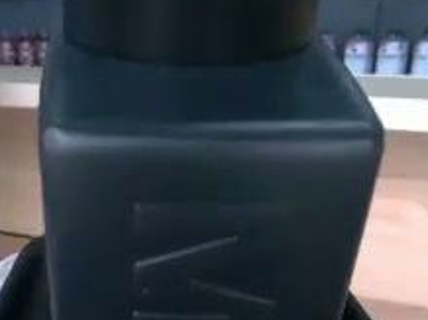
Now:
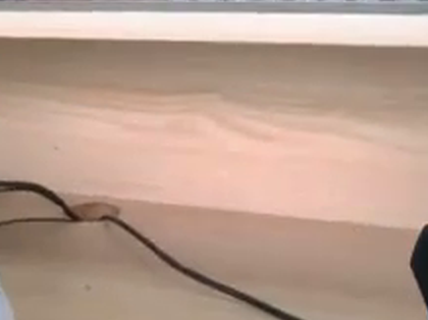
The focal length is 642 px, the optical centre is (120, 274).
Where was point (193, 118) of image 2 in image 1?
[409, 208]
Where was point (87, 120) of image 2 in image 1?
hidden
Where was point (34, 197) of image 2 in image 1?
hidden
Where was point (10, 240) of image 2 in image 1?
out of view
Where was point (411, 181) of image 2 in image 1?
out of view
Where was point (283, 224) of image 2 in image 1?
out of view
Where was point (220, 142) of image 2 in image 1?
out of view
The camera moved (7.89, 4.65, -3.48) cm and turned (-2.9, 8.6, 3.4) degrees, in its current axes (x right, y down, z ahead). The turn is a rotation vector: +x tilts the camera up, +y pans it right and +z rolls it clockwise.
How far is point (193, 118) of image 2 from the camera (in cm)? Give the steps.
Match in image 1: (409, 208)
Lens distortion: small
With the camera's turn undone = (409, 208) rotated by (2.9, -8.6, -3.4) degrees = (296, 166)
Disparity in x = 296 - 193 = 103 px
Pixels from centre = 296 - 120 = 176 px
Depth = (focal length · move right - pixels from centre · move ahead) / disparity = (642 · 7.89 - 176 · (-3.48)) / 103 = (5065.38 - (-612.48)) / 103 = 5677.86 / 103 = 55.1 cm
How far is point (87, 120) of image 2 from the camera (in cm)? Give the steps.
Match in image 1: hidden, so can't triangulate
Estimated depth ≈ 57.4 cm
